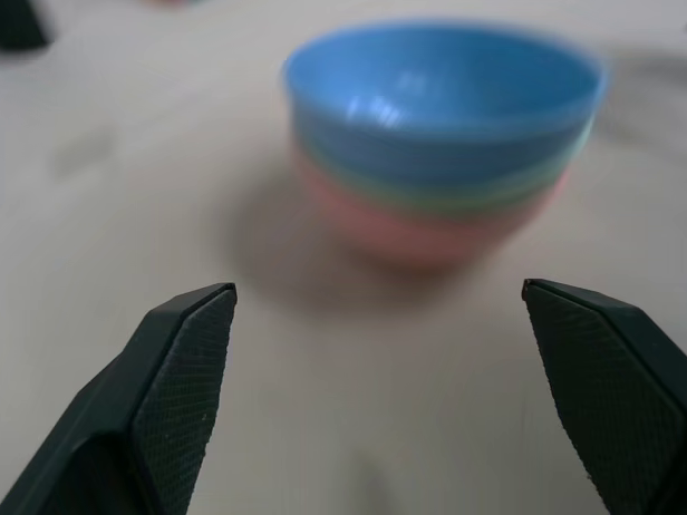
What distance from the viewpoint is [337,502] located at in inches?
6.16

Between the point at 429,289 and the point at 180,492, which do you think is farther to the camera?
the point at 429,289

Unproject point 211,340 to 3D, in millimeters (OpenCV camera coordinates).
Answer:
(-25, 16, 84)

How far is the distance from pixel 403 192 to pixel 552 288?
8.9cm

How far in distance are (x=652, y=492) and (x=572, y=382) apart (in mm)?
22

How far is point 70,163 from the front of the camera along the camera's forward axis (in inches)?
12.65

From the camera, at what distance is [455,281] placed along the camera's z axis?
0.726 feet

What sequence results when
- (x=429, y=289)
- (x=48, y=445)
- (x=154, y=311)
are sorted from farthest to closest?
(x=429, y=289), (x=154, y=311), (x=48, y=445)

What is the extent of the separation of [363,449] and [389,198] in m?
0.099

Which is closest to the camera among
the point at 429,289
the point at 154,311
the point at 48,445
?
the point at 48,445

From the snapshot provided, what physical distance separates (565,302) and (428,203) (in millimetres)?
95

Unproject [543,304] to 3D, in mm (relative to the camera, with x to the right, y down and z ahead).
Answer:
(44, 11, 96)

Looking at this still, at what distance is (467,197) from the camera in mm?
174

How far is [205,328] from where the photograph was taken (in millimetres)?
81

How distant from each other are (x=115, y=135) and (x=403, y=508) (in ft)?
1.090

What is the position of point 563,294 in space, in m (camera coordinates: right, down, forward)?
(0.045, 0.008, 0.089)

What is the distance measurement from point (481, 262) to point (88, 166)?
0.920ft

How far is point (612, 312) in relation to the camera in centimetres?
7.4

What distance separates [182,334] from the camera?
71 millimetres

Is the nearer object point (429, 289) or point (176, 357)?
point (176, 357)

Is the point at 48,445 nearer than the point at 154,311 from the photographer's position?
Yes

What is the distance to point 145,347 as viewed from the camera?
2.64 inches

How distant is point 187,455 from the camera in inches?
2.79
